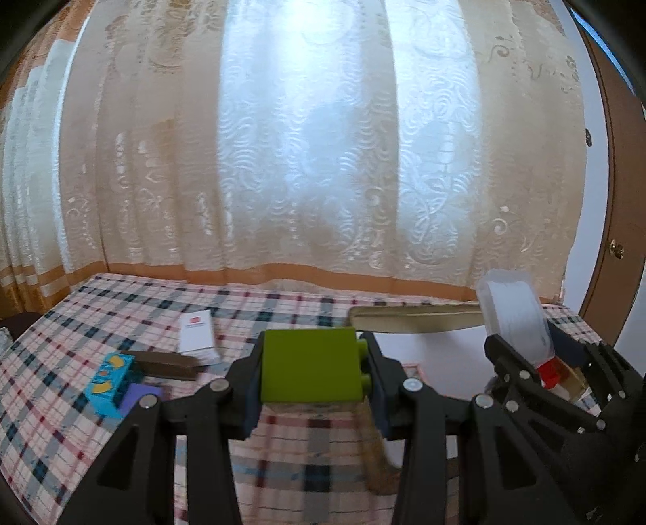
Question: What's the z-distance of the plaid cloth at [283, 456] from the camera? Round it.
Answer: About 16 cm

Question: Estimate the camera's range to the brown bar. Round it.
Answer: About 20 cm

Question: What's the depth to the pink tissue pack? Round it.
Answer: No pink tissue pack visible

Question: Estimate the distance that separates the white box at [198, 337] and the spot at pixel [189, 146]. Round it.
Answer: About 28 cm

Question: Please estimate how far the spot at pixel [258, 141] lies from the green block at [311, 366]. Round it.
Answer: About 33 cm

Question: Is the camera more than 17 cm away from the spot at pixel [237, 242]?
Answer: Yes

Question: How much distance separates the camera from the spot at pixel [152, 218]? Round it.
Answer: About 37 cm

